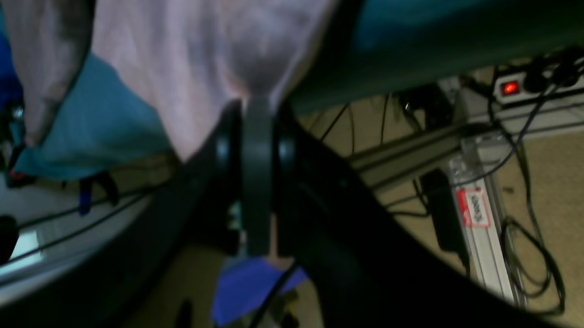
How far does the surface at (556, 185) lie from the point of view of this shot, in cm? 75.9 centimetres.
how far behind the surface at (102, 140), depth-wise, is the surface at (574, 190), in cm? 47.6 centimetres.
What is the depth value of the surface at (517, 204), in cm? 78.9 centimetres.
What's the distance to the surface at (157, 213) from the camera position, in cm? 7.0 centimetres.
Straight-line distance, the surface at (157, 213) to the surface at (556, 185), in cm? 87.3 centimetres.
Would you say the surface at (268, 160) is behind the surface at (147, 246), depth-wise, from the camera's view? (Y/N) Y.
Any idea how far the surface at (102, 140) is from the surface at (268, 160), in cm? 22.1 centimetres.
